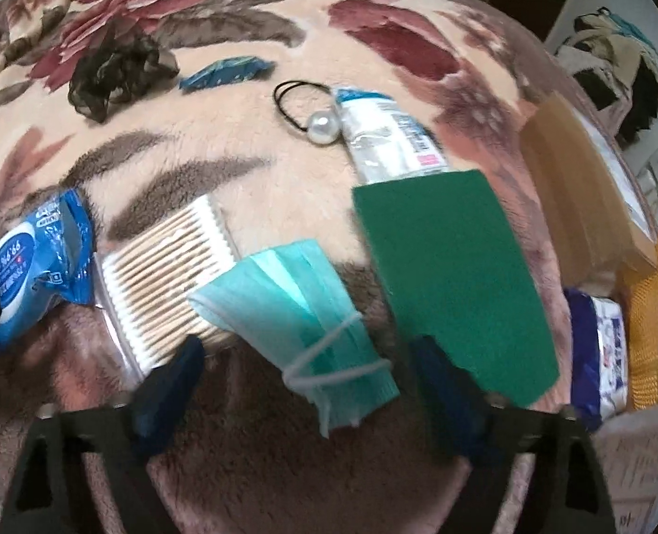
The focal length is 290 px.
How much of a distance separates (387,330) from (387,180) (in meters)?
0.08

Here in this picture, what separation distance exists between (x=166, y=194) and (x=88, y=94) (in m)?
0.15

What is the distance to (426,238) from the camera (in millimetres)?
146

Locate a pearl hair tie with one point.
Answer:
(305,102)

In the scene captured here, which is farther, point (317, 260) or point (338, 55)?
point (338, 55)

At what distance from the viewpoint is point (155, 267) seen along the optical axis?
125 millimetres

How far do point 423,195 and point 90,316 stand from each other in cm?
20.9

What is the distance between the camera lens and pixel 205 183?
6.32 inches

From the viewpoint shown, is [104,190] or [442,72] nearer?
[104,190]

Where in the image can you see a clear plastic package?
[386, 135]

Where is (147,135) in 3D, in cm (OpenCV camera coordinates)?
(-12.5, -9.3, 15.9)

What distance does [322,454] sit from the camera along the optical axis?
117mm

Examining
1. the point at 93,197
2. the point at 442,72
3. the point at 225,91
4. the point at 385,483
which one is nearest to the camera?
the point at 385,483

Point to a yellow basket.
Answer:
(654,319)

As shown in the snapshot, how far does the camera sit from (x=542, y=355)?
0.14 m

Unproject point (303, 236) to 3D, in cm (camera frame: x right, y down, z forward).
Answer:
(-1.4, -1.7, 16.1)

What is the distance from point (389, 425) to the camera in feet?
0.41

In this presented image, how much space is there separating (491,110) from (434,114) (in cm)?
9.4

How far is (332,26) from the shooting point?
0.25 metres

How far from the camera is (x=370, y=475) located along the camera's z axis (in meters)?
0.11

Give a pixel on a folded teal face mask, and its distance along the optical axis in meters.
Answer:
[301,305], 0.119 meters
